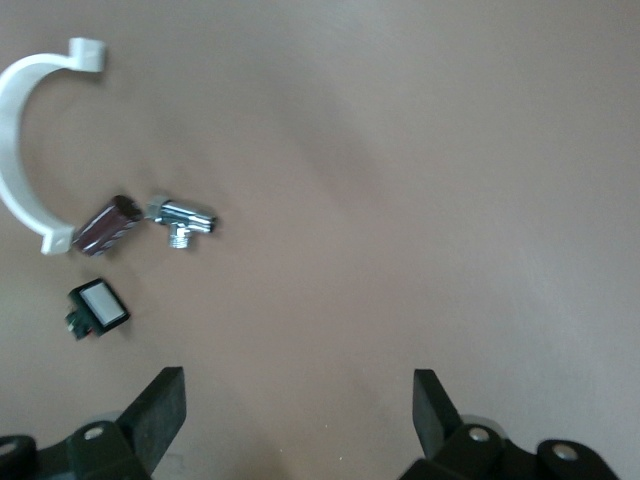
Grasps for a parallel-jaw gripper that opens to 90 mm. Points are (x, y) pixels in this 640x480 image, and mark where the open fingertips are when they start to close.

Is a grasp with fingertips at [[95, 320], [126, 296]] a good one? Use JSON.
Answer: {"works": true}

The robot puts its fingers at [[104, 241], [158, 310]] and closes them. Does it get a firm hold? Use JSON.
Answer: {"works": false, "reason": "misses"}

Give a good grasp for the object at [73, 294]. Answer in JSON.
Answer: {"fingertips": [[81, 268], [137, 332]]}

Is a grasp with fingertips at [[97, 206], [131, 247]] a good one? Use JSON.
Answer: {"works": true}

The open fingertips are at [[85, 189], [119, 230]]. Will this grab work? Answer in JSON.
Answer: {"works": false, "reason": "finger_hits_object"}

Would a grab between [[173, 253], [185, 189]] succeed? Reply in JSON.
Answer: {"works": true}

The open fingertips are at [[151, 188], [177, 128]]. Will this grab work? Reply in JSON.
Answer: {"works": false, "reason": "misses"}

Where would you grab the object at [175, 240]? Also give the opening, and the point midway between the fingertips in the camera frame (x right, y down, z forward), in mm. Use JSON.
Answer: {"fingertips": [[178, 250], [186, 195]], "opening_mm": 52, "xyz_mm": [-125, -18, 343]}

